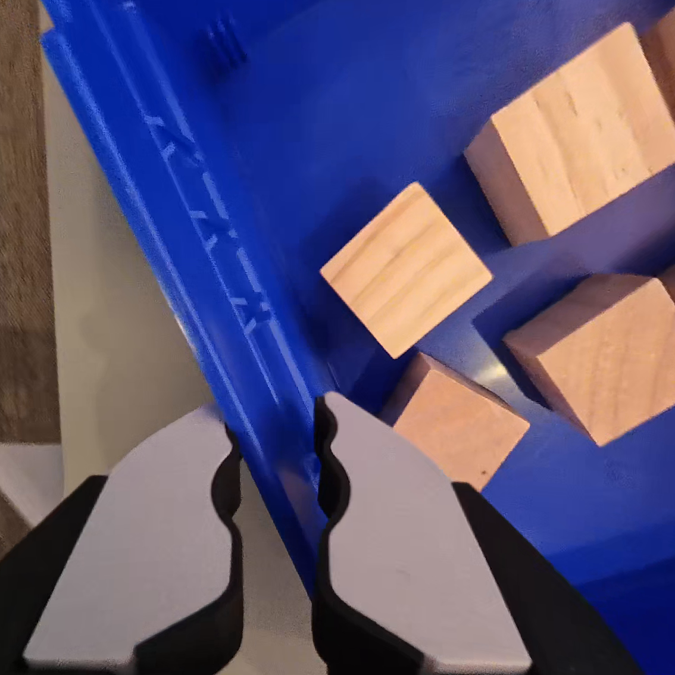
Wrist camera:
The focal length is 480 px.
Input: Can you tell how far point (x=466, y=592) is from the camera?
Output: 69 mm, roughly.
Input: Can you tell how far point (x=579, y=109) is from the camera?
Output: 154 mm, roughly.
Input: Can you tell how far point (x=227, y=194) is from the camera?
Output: 161 mm, roughly.
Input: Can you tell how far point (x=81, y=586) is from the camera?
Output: 62 mm, roughly.
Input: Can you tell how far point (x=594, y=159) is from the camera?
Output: 155 mm, roughly.
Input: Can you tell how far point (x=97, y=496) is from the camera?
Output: 80 mm, roughly.
